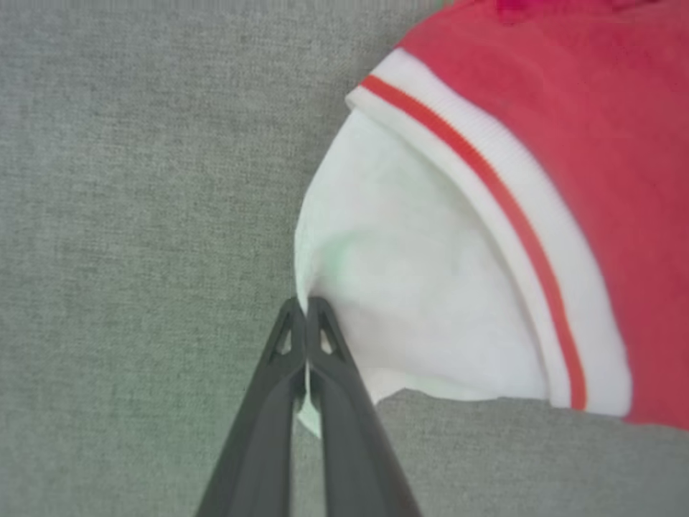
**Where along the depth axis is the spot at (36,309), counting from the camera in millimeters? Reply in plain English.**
The distance between the lens and the spot at (36,309) is 115mm.

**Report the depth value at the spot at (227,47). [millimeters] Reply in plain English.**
In this image, the depth of the spot at (227,47) is roughly 114mm.

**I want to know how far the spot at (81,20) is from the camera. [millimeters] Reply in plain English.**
The spot at (81,20) is at a depth of 109mm.

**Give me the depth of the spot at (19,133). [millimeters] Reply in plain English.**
Relative to the camera, the spot at (19,133) sits at a depth of 109mm.

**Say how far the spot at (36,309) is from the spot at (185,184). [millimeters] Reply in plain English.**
The direct distance between the spot at (36,309) and the spot at (185,184) works out to 70mm.

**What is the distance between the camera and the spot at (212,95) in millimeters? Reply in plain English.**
The image puts the spot at (212,95) at a depth of 114mm.

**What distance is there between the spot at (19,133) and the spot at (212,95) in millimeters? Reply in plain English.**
Taking depth into account, the spot at (19,133) and the spot at (212,95) are 69mm apart.

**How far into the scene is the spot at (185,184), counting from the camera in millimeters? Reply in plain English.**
The depth at the spot at (185,184) is 115mm.

